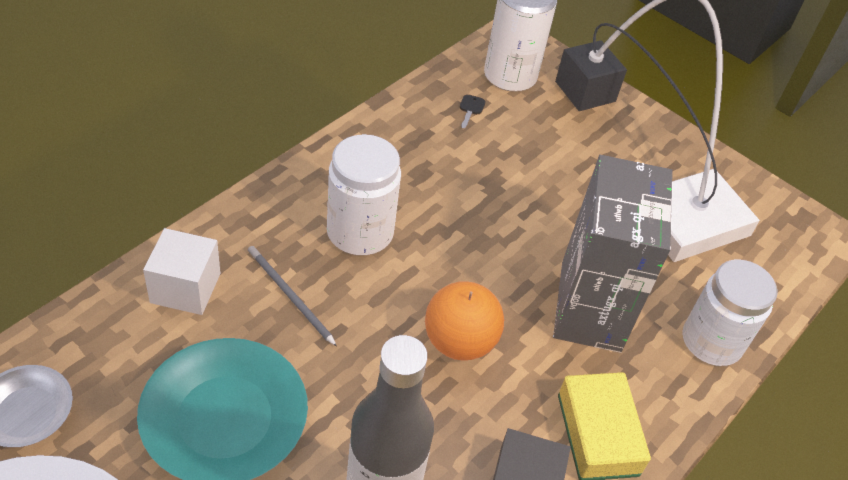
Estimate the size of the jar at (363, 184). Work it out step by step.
True size ≈ 12.1 cm
Edge pixels: (359, 254), (367, 135)
Size in the image = √((367 - 359)² + (254 - 135)²) = 119 px
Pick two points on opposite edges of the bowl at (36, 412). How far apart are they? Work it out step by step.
True size ≈ 6.9 cm
Edge pixels: (36, 365), (36, 442)
Size in the image = 442 - 365 = 77 px
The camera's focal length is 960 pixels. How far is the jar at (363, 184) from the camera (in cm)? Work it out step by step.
Distance from the camera = focal length × true size / size in the image = 960 × 12.1 / 119 = 97.6 cm
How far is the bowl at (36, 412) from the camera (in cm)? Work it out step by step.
Distance from the camera = focal length × true size / size in the image = 960 × 6.9 / 77 = 86.0 cm
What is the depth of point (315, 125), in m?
2.138
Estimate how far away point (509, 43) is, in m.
1.094
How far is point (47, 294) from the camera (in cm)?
177.9
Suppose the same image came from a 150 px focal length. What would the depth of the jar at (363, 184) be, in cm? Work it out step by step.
Distance from the camera = focal length × true size / size in the image = 150 × 12.1 / 119 = 15.3 cm
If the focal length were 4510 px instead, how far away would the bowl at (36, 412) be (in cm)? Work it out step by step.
Distance from the camera = focal length × true size / size in the image = 4510 × 6.9 / 77 = 404.1 cm
